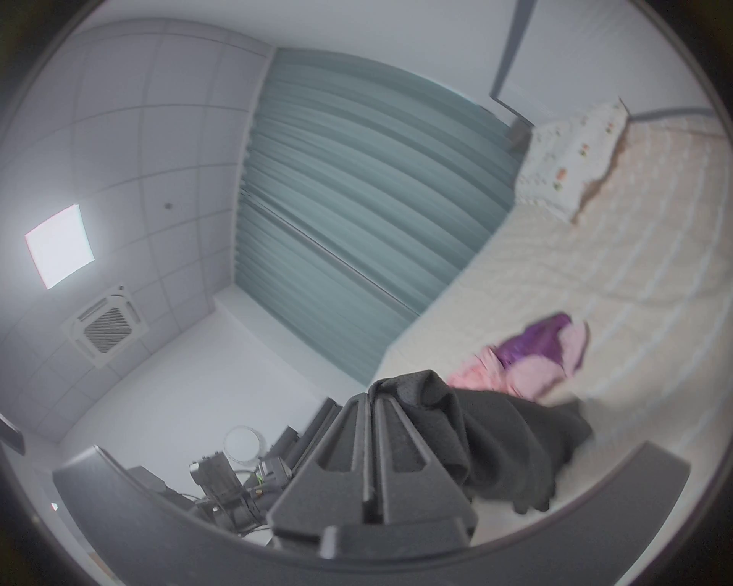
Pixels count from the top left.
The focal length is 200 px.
Work out how far the spot at (194, 355) is from the camera's viewpoint. -> 2.308 m
Work out how far the spot at (429, 356) is from the camera's viewpoint. -> 0.879 m
Work out how far the spot at (546, 304) is from the camera's viewpoint. -> 0.381 m
